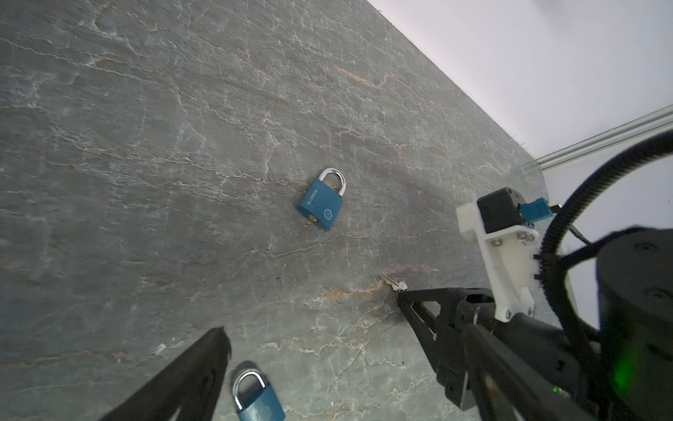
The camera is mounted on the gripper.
- How much do the fingers need to go left or right to get in line with the padlock located at (319, 206)?
- 18 mm left.
- how far do I still have to push forward to be even with the padlock located at (319, 206)
- 140 mm.
